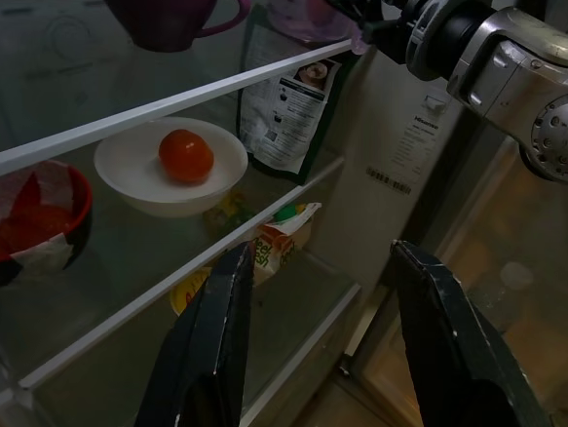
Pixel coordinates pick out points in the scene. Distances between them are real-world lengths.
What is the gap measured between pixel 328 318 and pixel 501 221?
0.306 metres

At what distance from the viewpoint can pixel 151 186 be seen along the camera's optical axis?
44.3 centimetres

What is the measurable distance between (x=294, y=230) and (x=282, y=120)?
13.7cm

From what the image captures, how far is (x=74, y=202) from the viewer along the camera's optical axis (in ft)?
1.219

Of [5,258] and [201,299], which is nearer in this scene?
[201,299]

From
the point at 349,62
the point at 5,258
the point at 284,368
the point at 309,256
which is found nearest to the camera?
the point at 5,258

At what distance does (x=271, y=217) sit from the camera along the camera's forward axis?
1.586ft

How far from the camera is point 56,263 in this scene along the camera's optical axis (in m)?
0.320

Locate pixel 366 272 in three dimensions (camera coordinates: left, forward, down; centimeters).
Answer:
(-14.6, 68.8, 10.4)

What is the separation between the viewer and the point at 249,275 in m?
0.102

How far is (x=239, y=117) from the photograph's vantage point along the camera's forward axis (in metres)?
0.531

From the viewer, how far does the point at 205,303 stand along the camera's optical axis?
3.20 inches

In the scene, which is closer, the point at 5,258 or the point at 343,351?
the point at 5,258

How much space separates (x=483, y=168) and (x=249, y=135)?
290 millimetres

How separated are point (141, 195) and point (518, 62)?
0.327 metres

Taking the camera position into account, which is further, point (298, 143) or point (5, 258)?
point (298, 143)

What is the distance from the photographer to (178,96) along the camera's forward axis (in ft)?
0.876

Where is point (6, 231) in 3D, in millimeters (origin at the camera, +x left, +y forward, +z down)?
(246, 353, 16)

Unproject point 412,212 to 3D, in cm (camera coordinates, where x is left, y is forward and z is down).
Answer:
(-18.8, 57.0, -0.2)

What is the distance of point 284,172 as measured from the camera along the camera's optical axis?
51.3 cm

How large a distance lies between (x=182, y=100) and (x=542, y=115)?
21.7 centimetres

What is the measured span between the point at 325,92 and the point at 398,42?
0.183 m

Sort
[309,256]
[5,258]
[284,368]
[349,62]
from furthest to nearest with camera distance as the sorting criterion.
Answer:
1. [309,256]
2. [284,368]
3. [349,62]
4. [5,258]
